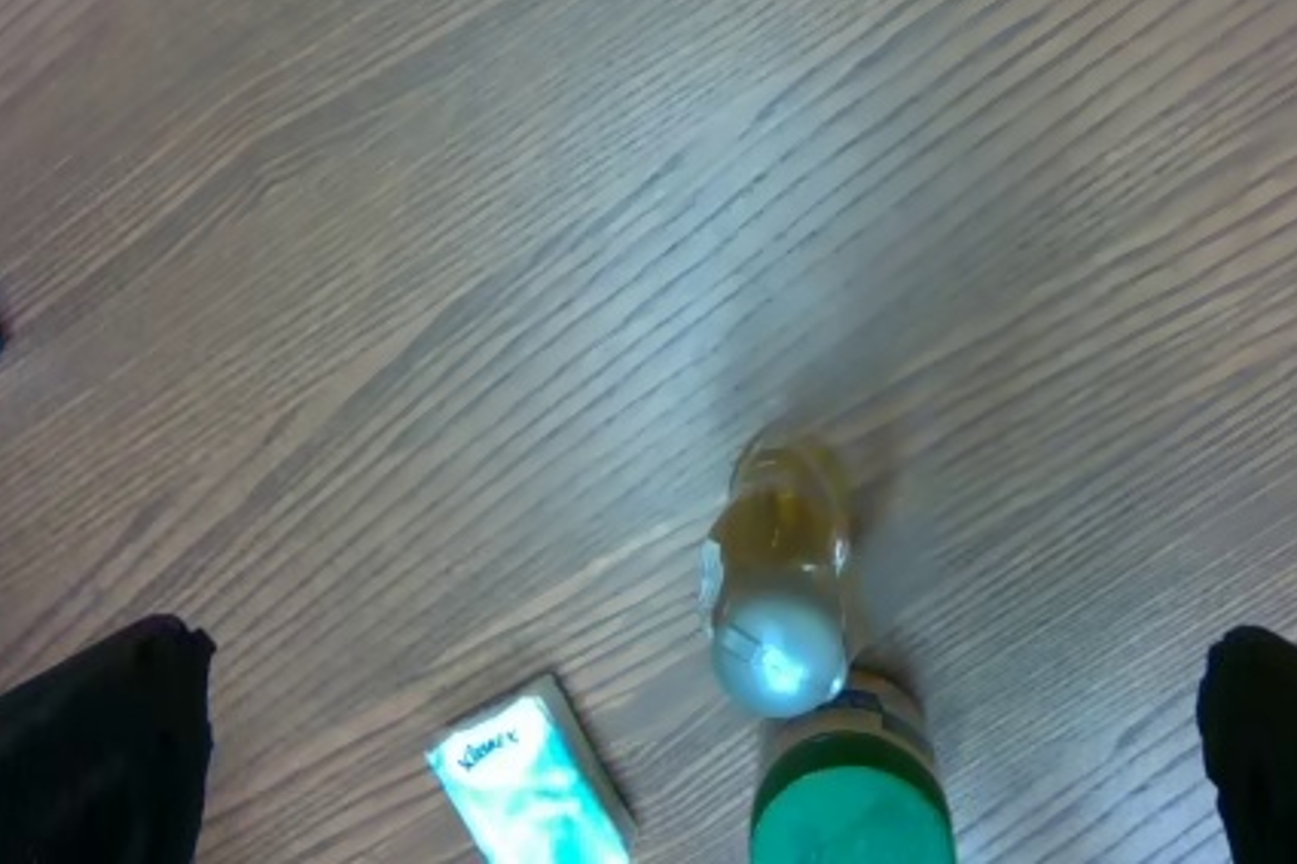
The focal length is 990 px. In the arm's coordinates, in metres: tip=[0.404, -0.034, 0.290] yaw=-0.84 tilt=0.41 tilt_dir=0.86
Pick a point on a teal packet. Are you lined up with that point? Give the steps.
Teal packet: pixel (517, 767)
Going straight down, the gripper lands at: (778, 385)
Gap right in the image ~ -0.098 m
Gap up in the image ~ -0.146 m
Image right, in the arm's axes = (cos(yaw), sin(yaw)) = (cos(-0.84), sin(-0.84)) = (0.667, -0.745)
Image up, in the arm's axes = (-sin(yaw), cos(yaw)) = (0.745, 0.667)
Move = gap right * image right + gap up * image up = -0.098 * (0.667, -0.745) + (-0.146) * (0.745, 0.667) = (-0.174, -0.024) m
Goal = tip + move = (0.404, -0.034) + (-0.174, -0.024) = (0.230, -0.058) m
Length of the move = sqrt((-0.174)**2 + (-0.024)**2) = 0.176 m
Lined up (within 0.02 m)? 0.176 >= 0.02, so no
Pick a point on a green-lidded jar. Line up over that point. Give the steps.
Green-lidded jar: pixel (849, 807)
Going straight down, the gripper lands at: (778, 385)
Gap right in the image ~ 0.024 m
Gap up in the image ~ -0.124 m
Image right, in the arm's axes = (cos(yaw), sin(yaw)) = (cos(-0.84), sin(-0.84)) = (0.667, -0.745)
Image up, in the arm's axes = (-sin(yaw), cos(yaw)) = (0.745, 0.667)
Move = gap right * image right + gap up * image up = 0.024 * (0.667, -0.745) + (-0.124) * (0.745, 0.667) = (-0.076, -0.101) m
Goal = tip + move = (0.404, -0.034) + (-0.076, -0.101) = (0.328, -0.135) m
Length of the move = sqrt((-0.076)**2 + (-0.101)**2) = 0.126 m
Lined up to begin with (within 0.02 m)? 0.126 >= 0.02, so no
